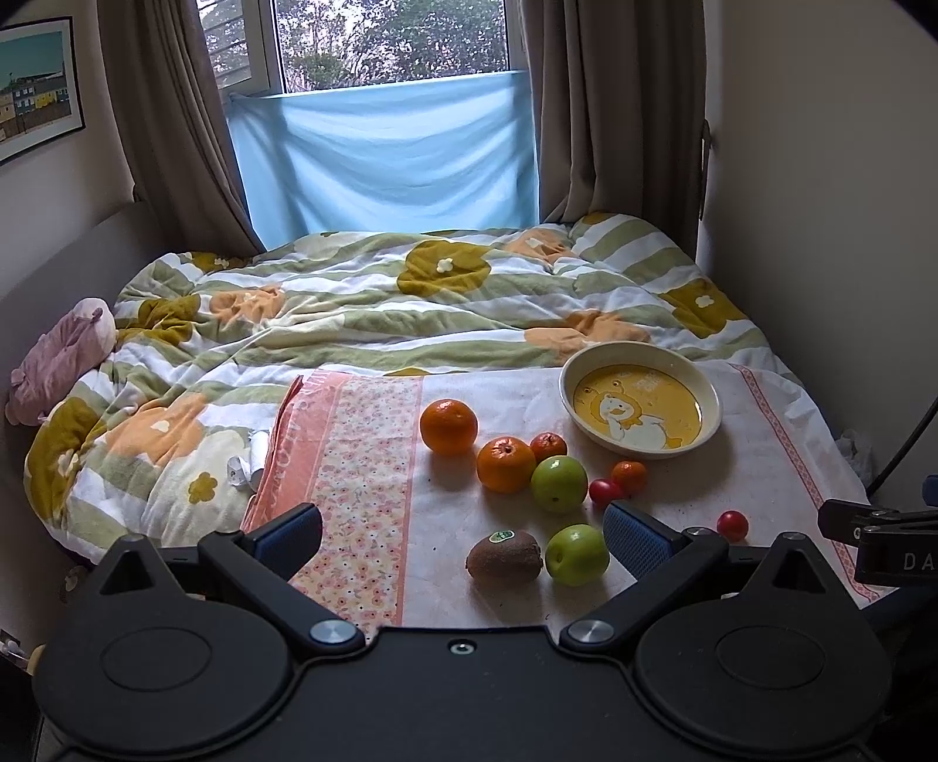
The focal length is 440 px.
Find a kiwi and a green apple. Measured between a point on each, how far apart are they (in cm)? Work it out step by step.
Kiwi: pixel (506, 557), depth: about 33.9 cm
Green apple: pixel (578, 557), depth: about 32.5 cm
Gap in the image plane: about 5.7 cm
Depth gap = 33.9 - 32.5 = 1.4 cm
Straight-line distance = sqrt(gap in the image plane^2 + depth gap^2) = sqrt(5.7^2 + 1.4^2) = 5.9 cm
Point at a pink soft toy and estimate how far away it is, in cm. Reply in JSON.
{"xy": [89, 345], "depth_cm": 80.4}
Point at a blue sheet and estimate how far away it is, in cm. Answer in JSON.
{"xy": [431, 155], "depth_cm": 145.3}
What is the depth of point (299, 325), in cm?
103.0
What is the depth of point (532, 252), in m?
1.230
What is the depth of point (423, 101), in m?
1.309
